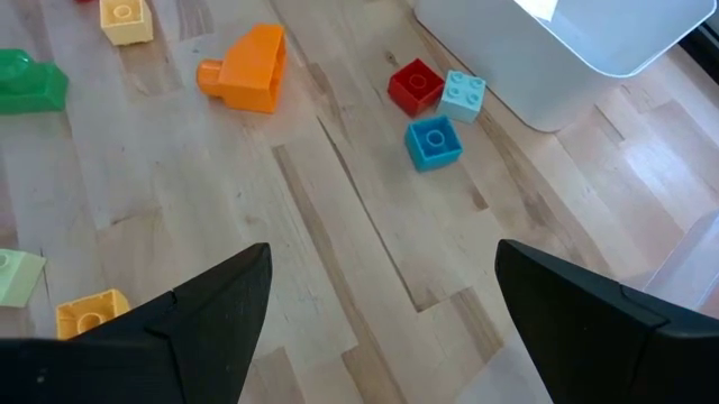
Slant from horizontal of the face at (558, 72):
84°
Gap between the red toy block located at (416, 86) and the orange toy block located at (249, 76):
0.083 m
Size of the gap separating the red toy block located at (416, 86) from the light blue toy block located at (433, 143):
0.013 m
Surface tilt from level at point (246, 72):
0°
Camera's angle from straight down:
21°
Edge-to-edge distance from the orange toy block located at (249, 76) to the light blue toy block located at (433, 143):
0.101 m
